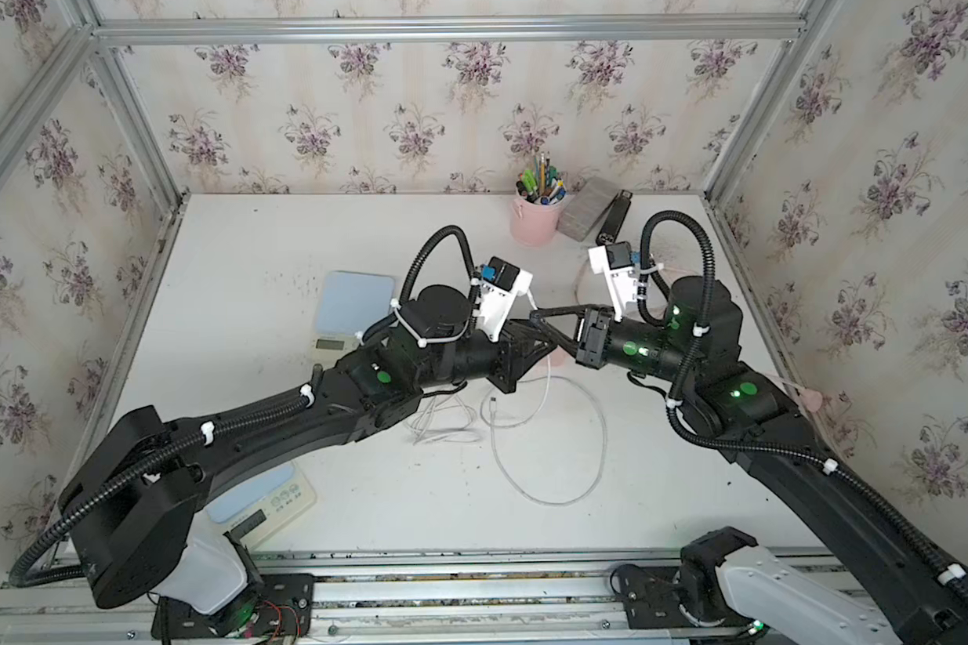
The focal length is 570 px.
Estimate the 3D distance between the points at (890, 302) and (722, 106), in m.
0.456
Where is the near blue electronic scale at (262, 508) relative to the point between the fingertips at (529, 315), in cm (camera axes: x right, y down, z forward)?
-35.9, 28.0, 8.8
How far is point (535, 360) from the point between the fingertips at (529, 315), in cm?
5.6
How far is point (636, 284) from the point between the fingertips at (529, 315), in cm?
13.3
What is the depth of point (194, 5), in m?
0.940
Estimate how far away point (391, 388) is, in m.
0.587
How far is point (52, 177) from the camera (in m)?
0.879
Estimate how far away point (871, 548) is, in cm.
44.7
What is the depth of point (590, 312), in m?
0.657
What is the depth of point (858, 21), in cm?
88.8
